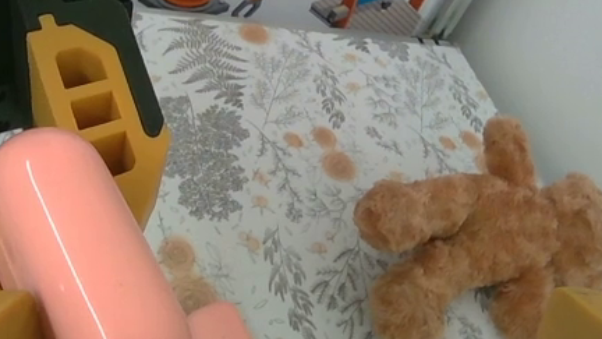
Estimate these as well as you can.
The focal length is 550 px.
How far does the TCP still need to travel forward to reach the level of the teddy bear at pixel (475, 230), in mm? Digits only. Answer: 323
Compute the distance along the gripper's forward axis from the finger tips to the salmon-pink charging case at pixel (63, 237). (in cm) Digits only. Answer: 0.6
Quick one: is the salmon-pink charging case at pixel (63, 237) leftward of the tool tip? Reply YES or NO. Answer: YES
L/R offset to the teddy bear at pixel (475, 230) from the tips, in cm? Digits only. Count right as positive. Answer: +16.4
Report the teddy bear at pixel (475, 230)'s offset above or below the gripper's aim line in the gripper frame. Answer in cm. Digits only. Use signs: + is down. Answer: +23.3
